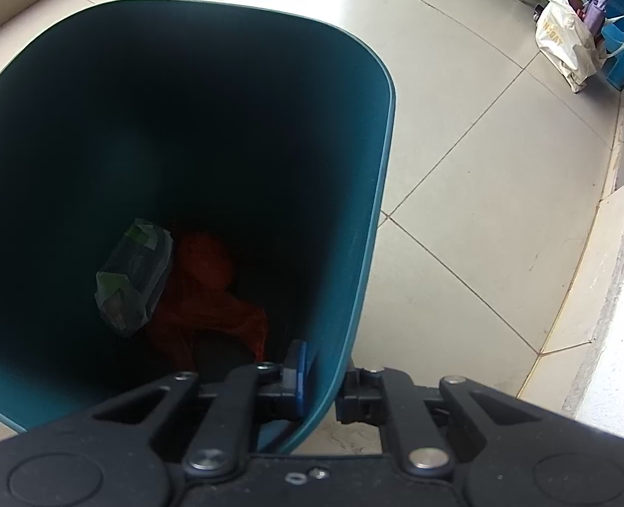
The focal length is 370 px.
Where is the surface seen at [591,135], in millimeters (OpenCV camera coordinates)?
(621, -273, 623)

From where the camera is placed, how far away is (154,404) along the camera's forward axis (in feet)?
0.25

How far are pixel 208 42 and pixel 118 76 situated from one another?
0.08 meters

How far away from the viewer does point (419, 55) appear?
61.1cm

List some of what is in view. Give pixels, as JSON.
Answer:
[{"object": "bin", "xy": [369, 223]}]

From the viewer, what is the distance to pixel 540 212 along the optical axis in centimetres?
50.5

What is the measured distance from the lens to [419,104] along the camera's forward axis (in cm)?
55.1

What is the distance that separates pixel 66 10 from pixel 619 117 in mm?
1398

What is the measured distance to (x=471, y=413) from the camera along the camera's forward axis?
0.07 metres

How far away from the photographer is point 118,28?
17.5 cm

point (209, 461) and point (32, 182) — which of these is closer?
point (209, 461)

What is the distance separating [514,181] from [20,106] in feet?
2.01

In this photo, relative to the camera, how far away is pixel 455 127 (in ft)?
1.78

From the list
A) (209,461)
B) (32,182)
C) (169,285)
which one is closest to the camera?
(209,461)

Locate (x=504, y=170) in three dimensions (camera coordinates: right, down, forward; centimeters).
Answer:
(30.7, -13.6, 52.5)

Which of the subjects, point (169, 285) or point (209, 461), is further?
point (169, 285)

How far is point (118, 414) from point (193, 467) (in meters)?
0.03

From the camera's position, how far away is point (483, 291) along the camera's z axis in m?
0.44
